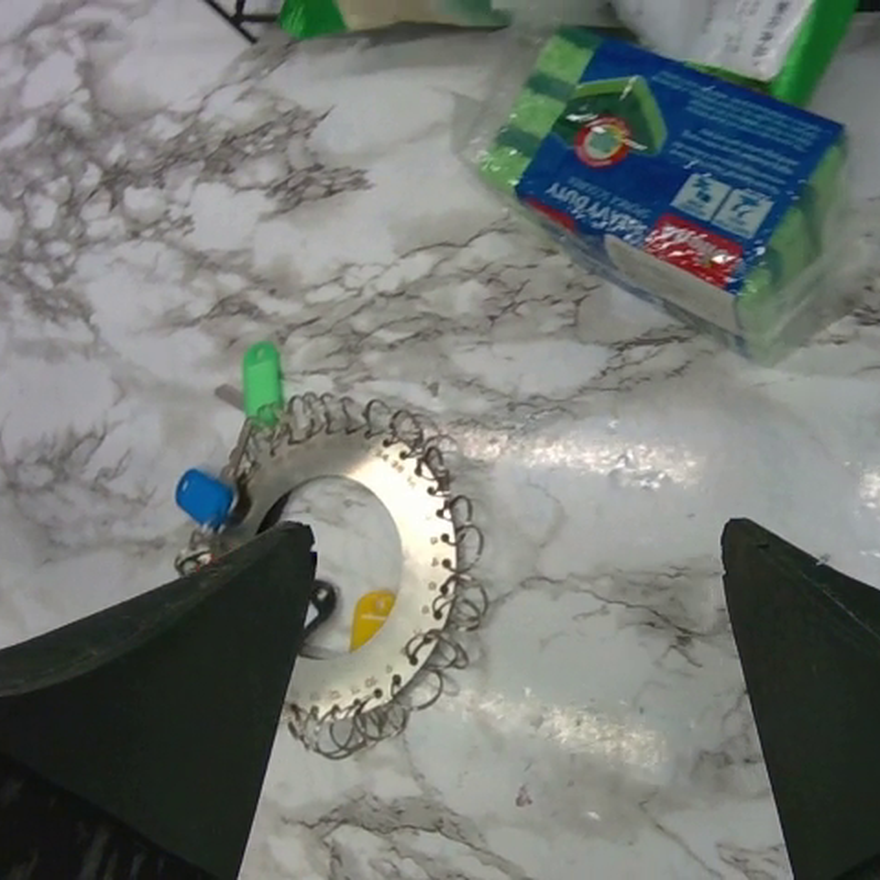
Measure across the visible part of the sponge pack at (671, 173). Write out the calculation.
Physical size: about 12.8 cm
Edge pixels: (516, 90), (831, 260)
Size in the image = sqrt((831 - 516)^2 + (260 - 90)^2) = 358 px
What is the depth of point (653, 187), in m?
0.235
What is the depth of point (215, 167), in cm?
41.6
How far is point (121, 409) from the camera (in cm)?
41.7
